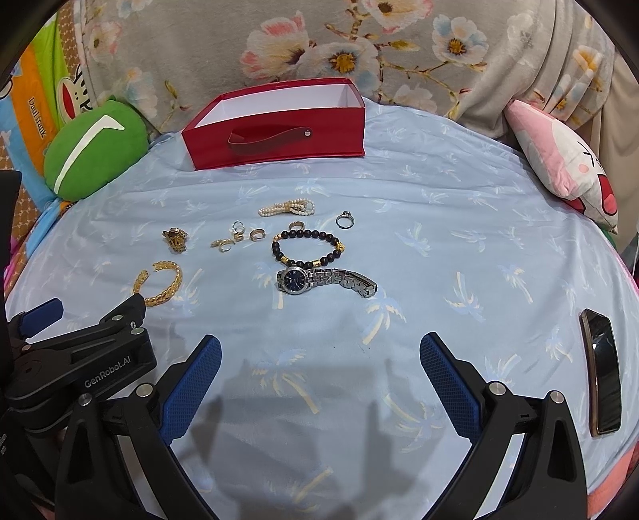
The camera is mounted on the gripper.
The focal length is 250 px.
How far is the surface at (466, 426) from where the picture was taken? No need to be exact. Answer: About 0.06m.
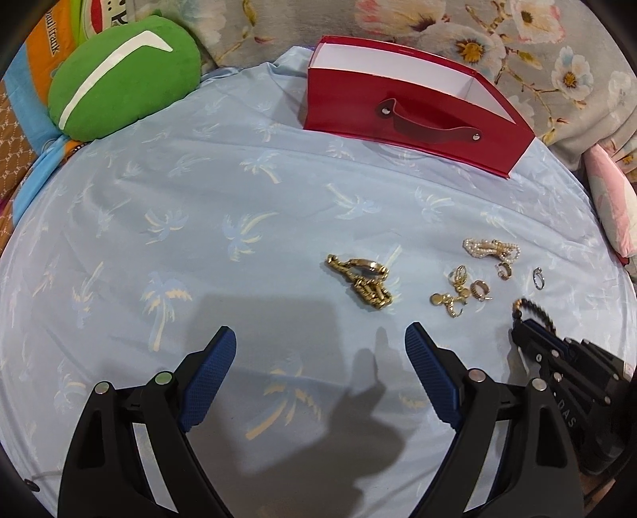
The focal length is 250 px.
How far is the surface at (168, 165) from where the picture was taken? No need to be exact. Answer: About 0.23m.
